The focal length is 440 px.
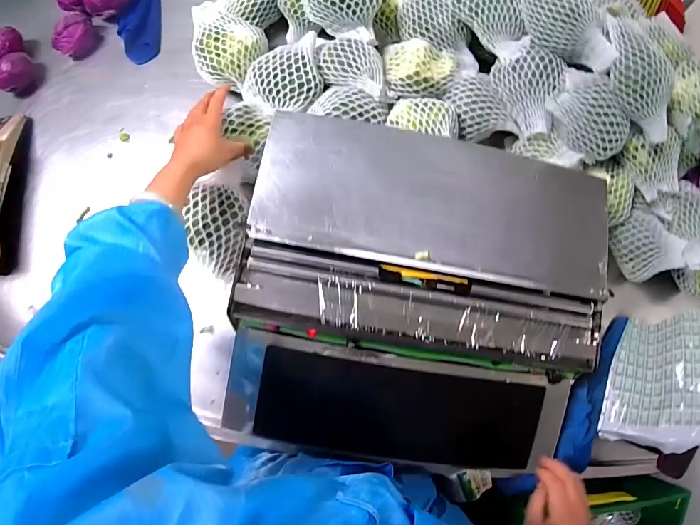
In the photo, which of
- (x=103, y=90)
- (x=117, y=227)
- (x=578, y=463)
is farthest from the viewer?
(x=103, y=90)

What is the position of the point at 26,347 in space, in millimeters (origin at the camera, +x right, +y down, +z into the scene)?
(-231, 62, 247)

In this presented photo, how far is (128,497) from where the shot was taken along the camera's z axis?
16.8 cm

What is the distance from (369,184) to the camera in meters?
0.54

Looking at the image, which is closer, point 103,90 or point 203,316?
point 203,316

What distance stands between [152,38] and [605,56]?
2.679ft

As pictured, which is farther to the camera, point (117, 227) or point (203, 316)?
point (203, 316)

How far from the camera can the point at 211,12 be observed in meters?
0.65

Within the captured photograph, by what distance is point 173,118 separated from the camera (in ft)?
2.41

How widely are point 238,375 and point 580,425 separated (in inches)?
21.33

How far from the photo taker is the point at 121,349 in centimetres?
29.8

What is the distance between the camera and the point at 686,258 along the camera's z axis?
577mm

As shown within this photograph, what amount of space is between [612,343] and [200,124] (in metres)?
0.75

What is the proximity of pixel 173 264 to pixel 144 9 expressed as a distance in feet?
2.24

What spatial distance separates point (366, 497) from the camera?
29.3cm

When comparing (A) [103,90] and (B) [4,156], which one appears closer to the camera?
(B) [4,156]

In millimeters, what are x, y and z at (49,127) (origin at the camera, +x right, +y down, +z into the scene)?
(-606, -277, 708)

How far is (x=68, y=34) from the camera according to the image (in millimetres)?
665

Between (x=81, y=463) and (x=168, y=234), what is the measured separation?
0.27 m

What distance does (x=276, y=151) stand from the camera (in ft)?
1.79

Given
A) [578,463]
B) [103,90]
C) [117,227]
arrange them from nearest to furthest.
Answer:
[117,227], [578,463], [103,90]

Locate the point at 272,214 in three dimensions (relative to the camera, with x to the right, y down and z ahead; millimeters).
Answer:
(-95, -58, 530)

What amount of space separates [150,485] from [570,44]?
711mm
